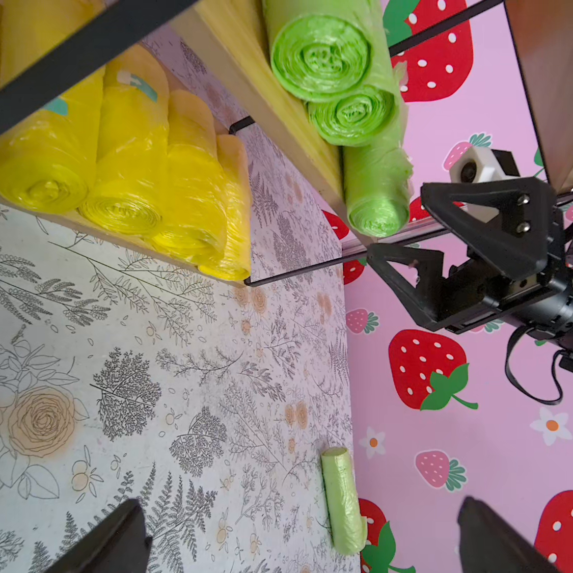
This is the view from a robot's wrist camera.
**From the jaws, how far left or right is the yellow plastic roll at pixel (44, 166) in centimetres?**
13.7 cm left, roughly.

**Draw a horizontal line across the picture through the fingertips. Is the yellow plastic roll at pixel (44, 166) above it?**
Yes.

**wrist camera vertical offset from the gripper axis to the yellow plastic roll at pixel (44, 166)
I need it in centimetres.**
7.3 cm up.

